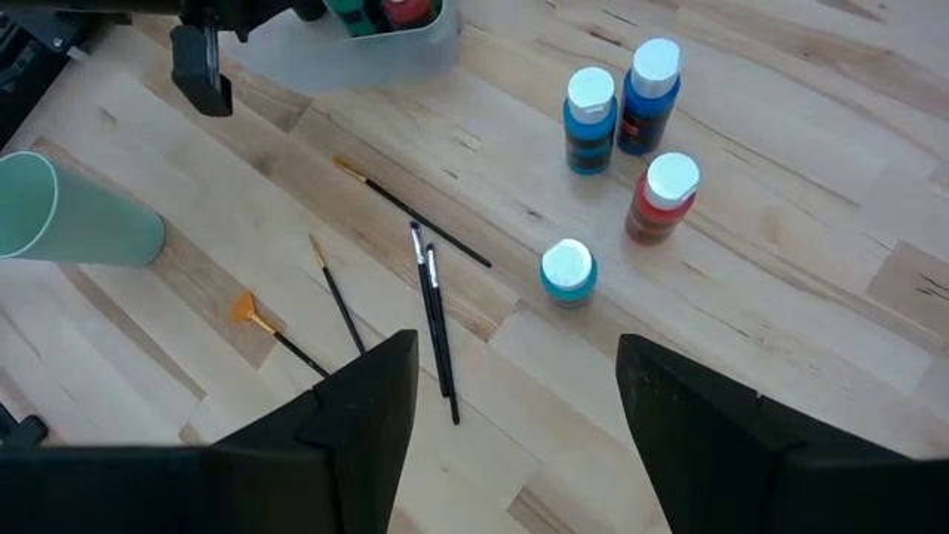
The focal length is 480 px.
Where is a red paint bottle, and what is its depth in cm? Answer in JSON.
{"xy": [663, 198], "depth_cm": 26.0}
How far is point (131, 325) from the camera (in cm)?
44.0
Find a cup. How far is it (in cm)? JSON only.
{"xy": [70, 221], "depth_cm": 35.7}
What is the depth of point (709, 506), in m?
0.072
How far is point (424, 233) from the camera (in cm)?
39.1
